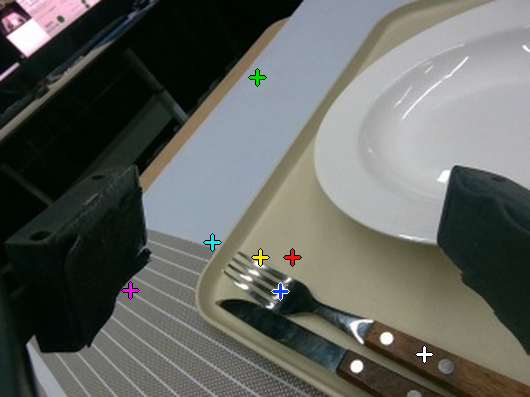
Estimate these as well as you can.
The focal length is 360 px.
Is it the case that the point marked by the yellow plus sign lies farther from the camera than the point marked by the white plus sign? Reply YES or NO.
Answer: YES
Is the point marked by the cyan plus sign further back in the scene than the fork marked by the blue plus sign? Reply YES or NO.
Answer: YES
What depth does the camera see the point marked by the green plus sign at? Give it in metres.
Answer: 0.510 m
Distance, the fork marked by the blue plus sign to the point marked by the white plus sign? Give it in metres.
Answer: 0.095 m
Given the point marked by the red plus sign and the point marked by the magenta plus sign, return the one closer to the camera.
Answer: the point marked by the red plus sign
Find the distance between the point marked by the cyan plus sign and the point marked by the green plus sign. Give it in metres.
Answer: 0.293 m
